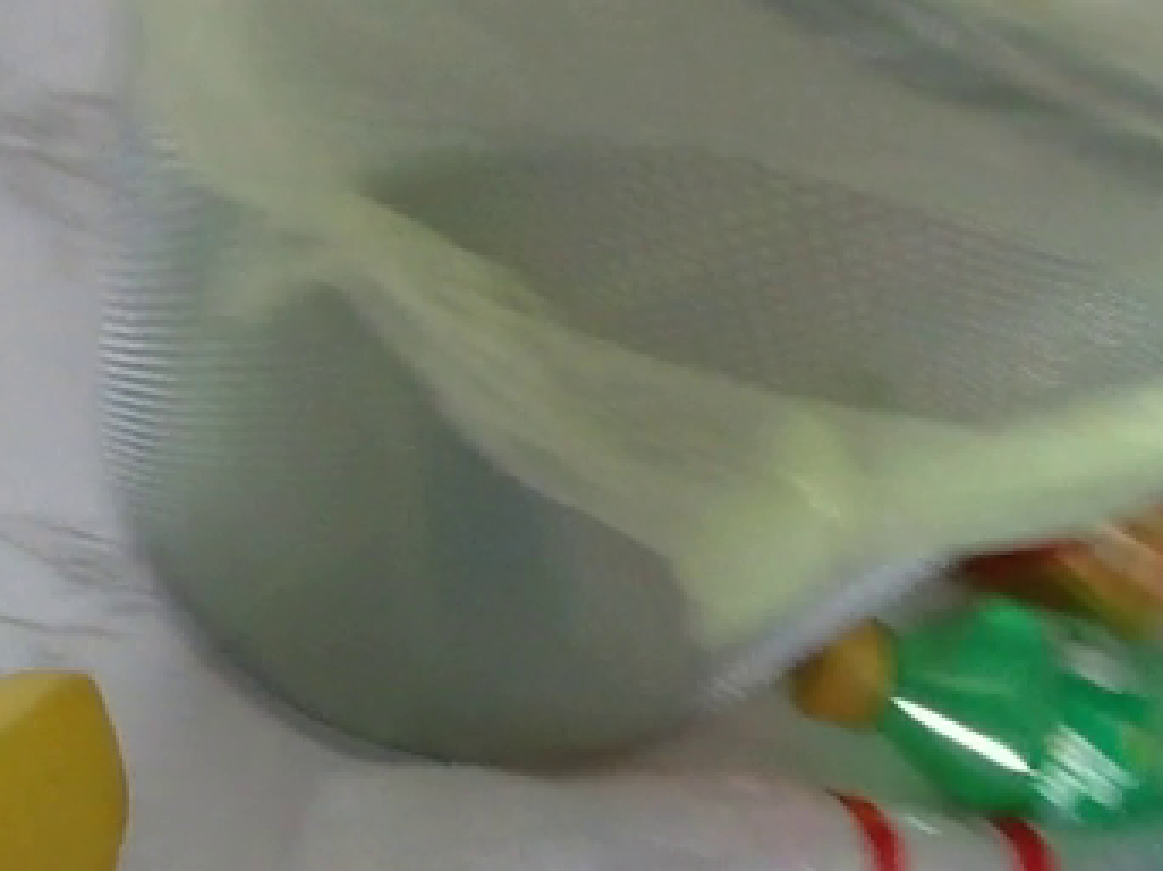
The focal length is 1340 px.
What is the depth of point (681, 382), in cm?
17.0
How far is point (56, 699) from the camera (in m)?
0.087
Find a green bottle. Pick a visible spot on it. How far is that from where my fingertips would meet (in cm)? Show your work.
Where the fingertips would meet: pixel (695, 750), depth: about 9.5 cm
Green bottle: pixel (1038, 716), depth: about 36.5 cm
Ahead = object depth - fingertip depth = 36.5 - 9.5 = 27.0 cm
Right of the fingertips: about 9.7 cm
Down from the fingertips: about 7.5 cm
Total distance = sqrt(ahead^2 + right^2 + down^2) = sqrt(27.0^2 + 9.7^2 + 7.5^2) = 29.7 cm
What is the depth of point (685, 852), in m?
0.306
